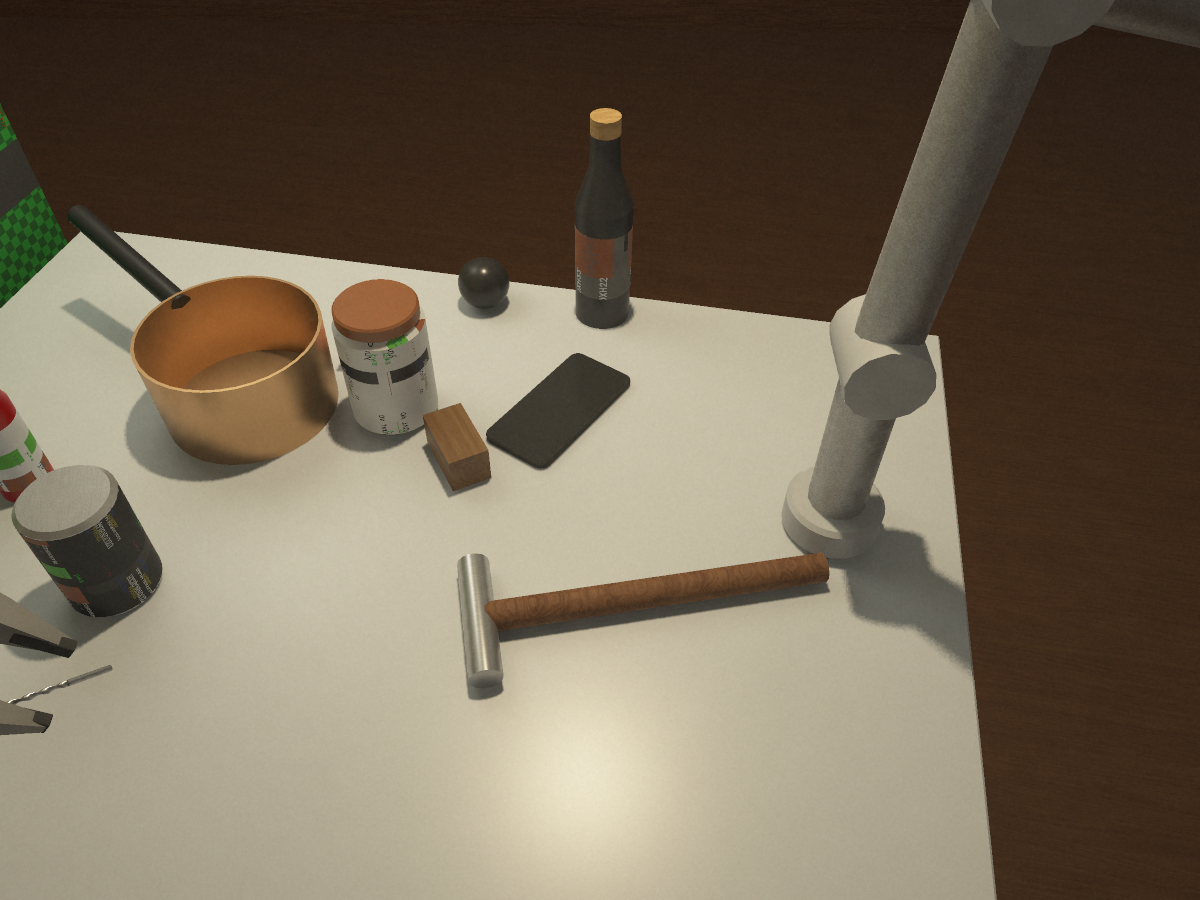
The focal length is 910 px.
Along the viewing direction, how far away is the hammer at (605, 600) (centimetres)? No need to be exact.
roughly 73 cm
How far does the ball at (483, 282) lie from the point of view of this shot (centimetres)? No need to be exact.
roughly 98 cm
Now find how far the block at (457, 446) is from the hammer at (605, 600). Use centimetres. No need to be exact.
roughly 21 cm
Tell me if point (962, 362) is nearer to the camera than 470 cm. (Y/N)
Y
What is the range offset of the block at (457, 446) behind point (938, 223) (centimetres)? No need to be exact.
roughly 26 cm
